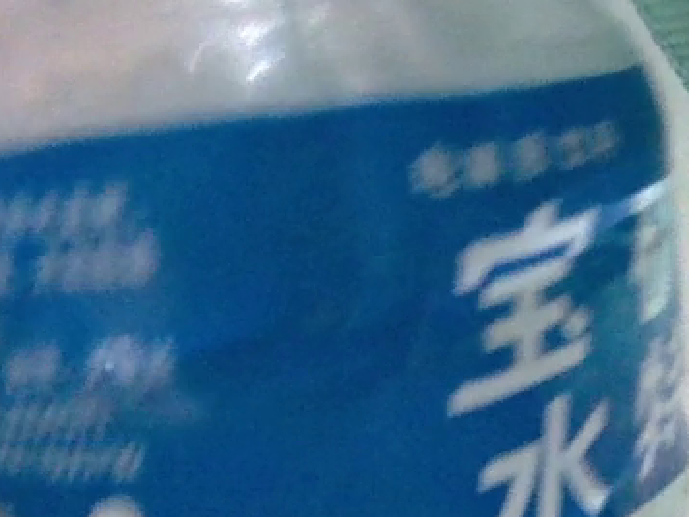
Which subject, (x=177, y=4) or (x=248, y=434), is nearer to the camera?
(x=248, y=434)

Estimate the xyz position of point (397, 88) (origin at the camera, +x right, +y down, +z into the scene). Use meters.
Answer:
(0.006, -0.020, 0.092)

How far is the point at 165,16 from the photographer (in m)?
0.090

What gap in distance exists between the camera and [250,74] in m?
0.091

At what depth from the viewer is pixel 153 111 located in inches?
3.53

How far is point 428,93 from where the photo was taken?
0.292 ft

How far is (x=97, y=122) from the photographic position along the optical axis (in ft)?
0.292

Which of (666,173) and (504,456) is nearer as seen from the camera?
(504,456)

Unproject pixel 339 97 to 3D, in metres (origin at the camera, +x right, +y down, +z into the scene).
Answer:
(-0.001, -0.019, 0.092)

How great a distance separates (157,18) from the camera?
9.0cm

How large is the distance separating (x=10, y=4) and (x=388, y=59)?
0.045 meters

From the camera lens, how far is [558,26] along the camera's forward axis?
3.70 inches

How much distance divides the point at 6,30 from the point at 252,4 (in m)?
0.029

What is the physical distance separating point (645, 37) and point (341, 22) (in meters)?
0.039

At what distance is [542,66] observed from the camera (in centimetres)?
9.4

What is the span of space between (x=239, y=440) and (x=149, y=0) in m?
0.059

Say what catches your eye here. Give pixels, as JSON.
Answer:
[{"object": "clear blue-labelled plastic bottle", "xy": [273, 403]}]
